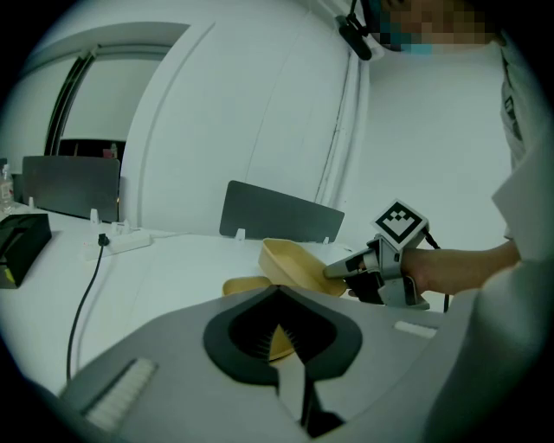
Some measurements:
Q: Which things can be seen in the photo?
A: The photo shows dark panels, a white table, yellowish containers, a power strip with a black cable, a black box, a bottle, part of a person, and a hand-held device bearing a black-and-white marker.
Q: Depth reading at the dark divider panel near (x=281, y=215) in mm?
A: 640 mm
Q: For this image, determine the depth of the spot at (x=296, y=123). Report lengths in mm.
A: 644 mm
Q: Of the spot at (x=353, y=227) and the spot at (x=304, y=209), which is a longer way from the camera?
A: the spot at (x=353, y=227)
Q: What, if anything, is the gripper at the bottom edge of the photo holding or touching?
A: Nothing clearly visible.
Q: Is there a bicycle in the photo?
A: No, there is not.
